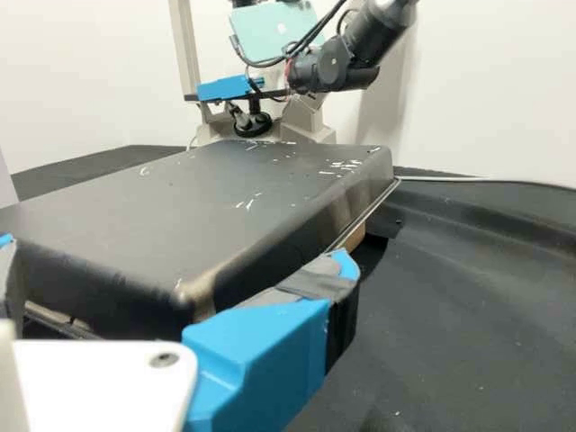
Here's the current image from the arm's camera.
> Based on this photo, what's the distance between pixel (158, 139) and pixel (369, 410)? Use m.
1.00m.
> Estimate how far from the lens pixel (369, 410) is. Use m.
0.27m.
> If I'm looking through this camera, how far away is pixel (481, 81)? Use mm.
645mm.
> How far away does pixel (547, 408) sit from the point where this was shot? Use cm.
26cm.
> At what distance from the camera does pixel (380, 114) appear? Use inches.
30in.
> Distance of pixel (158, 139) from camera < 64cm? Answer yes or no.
No.
